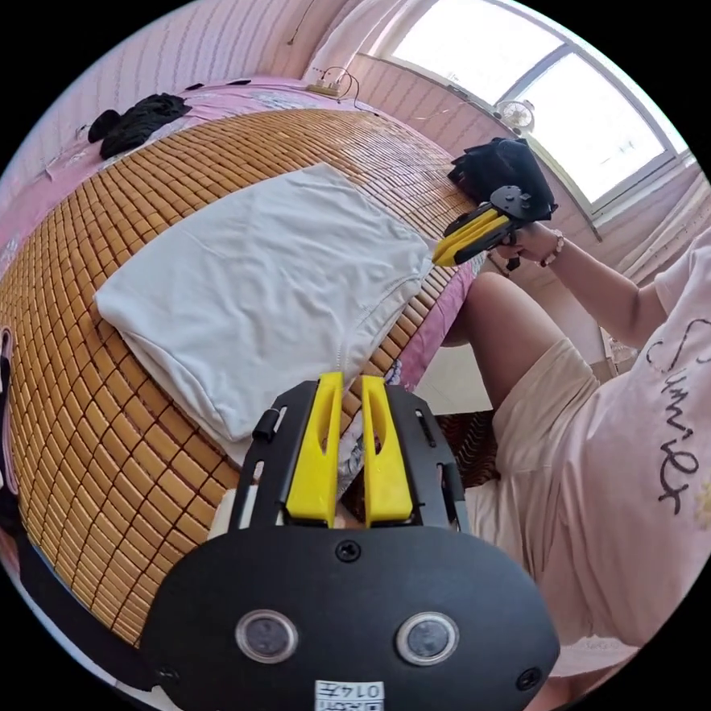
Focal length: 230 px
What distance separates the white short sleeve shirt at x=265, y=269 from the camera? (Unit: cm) 24.1
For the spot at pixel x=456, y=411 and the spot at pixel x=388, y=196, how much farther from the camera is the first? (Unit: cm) 50.8
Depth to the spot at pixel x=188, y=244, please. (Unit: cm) 21.7
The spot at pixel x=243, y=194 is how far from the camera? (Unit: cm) 27.7
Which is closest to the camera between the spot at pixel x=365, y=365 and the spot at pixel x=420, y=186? spot at pixel x=365, y=365
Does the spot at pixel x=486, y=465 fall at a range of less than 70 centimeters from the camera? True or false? True
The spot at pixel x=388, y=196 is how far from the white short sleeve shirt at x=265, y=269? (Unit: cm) 32.8
